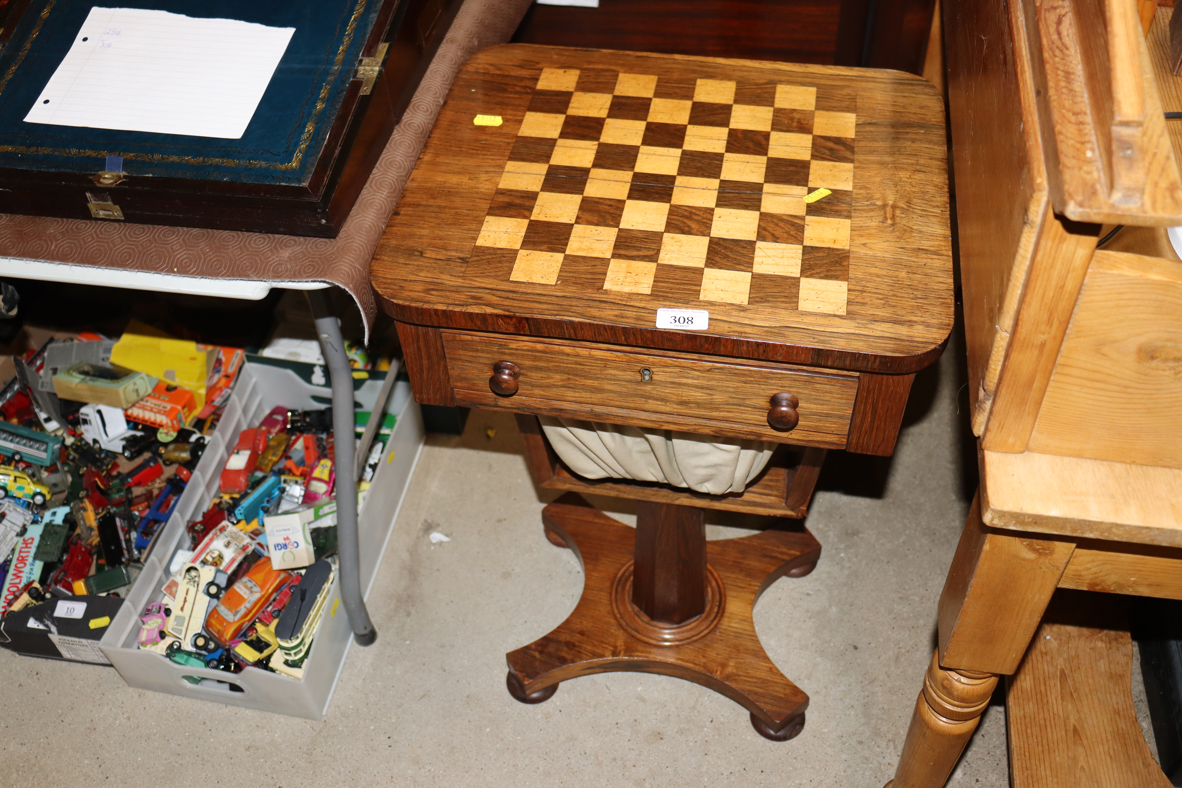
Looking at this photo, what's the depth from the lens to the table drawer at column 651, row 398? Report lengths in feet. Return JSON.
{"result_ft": 4.1}

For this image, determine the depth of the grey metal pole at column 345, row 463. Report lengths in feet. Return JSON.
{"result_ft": 5.0}

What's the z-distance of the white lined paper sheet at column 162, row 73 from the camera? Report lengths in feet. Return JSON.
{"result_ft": 4.5}

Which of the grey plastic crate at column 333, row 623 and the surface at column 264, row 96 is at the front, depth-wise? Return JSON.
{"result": "surface at column 264, row 96"}

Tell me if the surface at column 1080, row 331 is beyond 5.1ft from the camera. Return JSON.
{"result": false}

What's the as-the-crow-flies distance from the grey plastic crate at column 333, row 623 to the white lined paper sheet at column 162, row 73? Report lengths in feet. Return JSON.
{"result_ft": 2.1}

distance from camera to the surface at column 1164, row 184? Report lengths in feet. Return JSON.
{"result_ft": 3.1}

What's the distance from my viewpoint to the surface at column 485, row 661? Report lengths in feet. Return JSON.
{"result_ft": 5.7}

